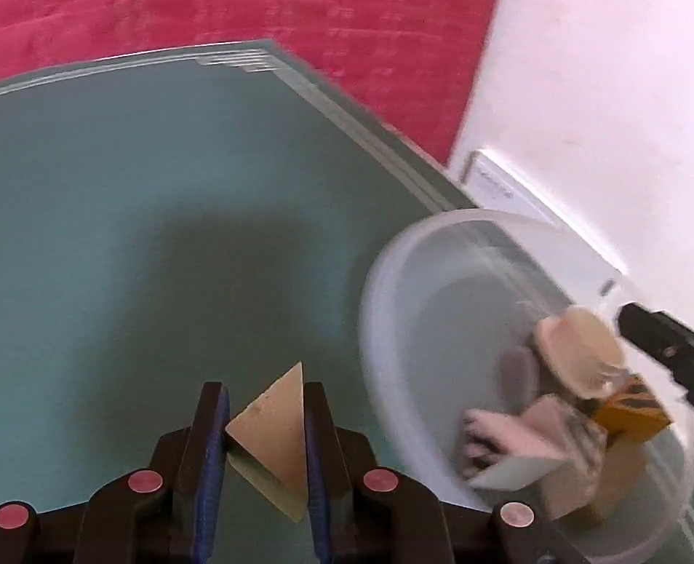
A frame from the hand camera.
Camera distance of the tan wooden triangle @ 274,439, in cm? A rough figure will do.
11cm
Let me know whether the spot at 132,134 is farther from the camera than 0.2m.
yes
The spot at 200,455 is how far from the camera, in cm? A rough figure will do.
8cm
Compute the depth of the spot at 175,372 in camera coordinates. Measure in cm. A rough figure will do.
19cm
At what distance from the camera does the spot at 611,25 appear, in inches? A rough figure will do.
23in
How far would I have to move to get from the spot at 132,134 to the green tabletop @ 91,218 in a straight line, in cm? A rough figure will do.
11cm
